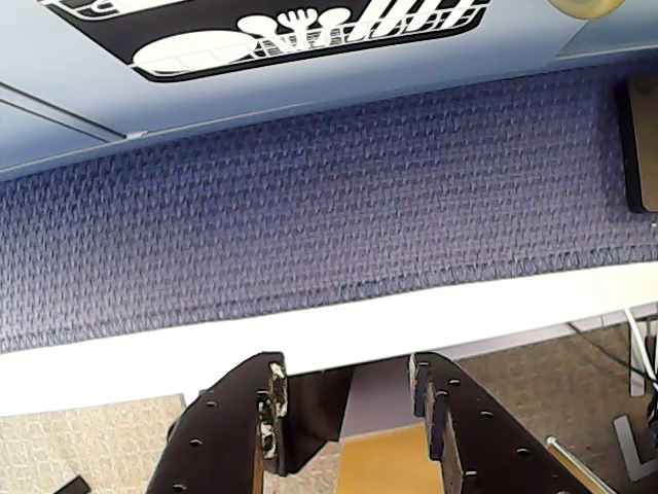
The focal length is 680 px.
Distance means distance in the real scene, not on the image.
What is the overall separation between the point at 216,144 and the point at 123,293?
0.287ft

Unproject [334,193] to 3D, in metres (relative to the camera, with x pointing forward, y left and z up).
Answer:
(0.324, 0.009, 0.024)

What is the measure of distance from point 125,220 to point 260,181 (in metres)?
0.07

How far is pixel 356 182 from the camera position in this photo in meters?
0.32

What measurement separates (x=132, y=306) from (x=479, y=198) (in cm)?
17.9

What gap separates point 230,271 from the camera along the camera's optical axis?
32.8cm

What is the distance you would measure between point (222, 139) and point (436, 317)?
0.14m

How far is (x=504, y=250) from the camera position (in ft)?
1.07

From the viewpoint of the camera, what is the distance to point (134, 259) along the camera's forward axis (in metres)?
0.33

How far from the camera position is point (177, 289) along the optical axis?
33.0 centimetres

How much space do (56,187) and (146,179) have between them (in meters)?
0.05

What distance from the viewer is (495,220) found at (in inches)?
12.81

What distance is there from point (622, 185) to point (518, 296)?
7.5 cm

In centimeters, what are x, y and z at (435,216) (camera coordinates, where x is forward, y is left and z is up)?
(32.5, -4.0, 1.3)

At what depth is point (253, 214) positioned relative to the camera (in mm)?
325

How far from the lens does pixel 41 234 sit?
0.33 metres

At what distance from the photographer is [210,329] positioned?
13.18 inches

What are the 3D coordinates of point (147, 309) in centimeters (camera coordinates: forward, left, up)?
(33.1, 10.2, -3.3)
